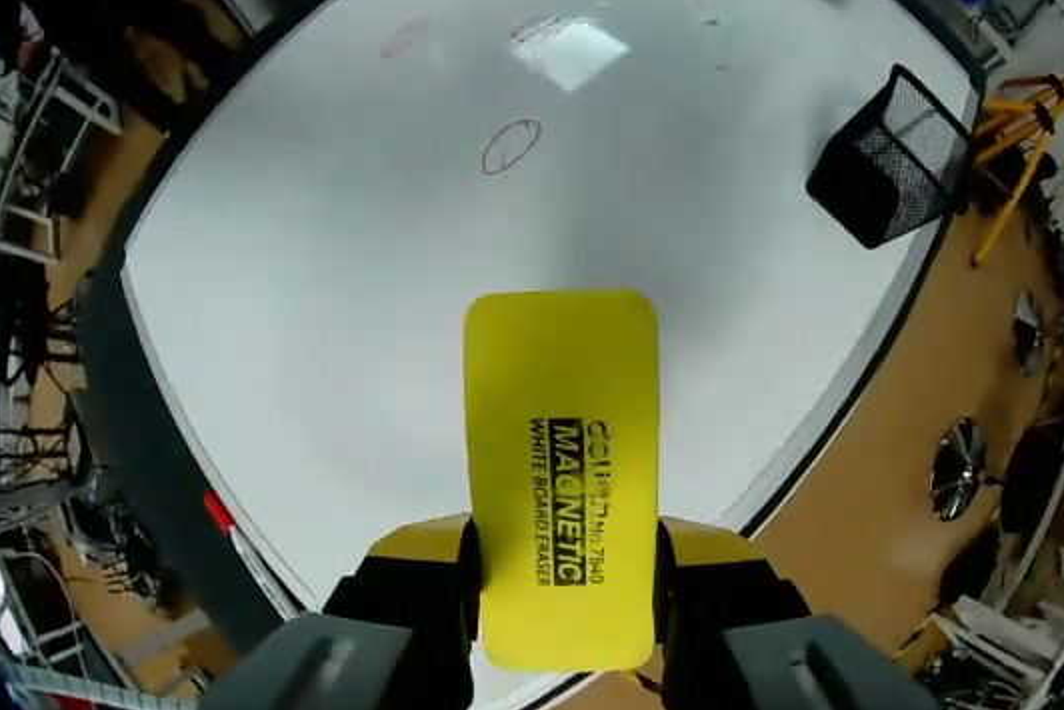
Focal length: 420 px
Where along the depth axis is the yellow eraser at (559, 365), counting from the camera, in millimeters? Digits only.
95

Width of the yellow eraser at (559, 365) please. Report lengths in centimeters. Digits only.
4.3

